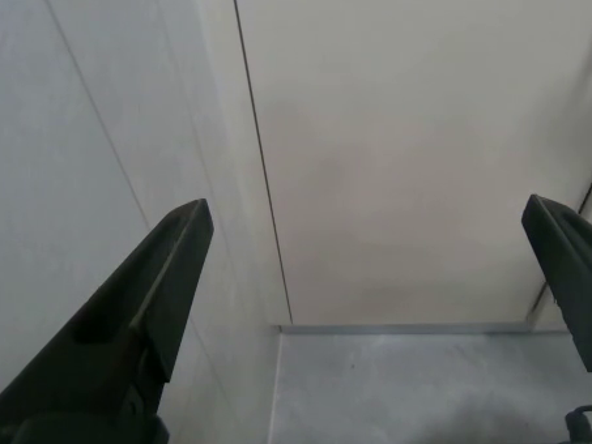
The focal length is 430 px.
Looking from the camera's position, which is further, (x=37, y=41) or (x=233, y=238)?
(x=233, y=238)

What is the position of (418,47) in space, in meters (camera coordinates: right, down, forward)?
(0.115, -0.164, 0.389)

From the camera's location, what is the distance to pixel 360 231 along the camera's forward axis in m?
0.572

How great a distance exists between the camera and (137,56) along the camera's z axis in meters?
0.269

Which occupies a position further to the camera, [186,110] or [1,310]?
[186,110]

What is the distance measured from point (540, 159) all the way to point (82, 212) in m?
0.465

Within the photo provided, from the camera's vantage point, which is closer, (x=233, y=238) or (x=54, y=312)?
(x=54, y=312)

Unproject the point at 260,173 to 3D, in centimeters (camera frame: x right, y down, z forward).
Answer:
(-4.1, -5.8, 51.2)

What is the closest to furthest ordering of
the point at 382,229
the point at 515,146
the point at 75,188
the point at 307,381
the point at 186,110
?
the point at 75,188, the point at 186,110, the point at 515,146, the point at 382,229, the point at 307,381

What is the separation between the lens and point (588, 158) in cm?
46.1

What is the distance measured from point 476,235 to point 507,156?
140 mm

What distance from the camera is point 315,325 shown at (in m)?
0.817

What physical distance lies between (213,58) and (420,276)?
16.47 inches

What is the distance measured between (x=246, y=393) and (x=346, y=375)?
0.897ft

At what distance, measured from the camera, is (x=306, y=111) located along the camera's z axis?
445mm

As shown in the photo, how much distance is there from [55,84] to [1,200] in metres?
0.059

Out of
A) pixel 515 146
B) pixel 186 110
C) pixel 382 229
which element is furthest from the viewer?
pixel 382 229

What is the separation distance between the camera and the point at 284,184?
51.9cm

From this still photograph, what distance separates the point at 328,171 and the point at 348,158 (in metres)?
0.029

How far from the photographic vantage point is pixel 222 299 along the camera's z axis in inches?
18.27

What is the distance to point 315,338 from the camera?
2.751 feet

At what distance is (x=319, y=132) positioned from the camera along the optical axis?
1.514ft

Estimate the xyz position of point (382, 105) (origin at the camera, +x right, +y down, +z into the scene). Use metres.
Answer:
(0.089, -0.121, 0.432)
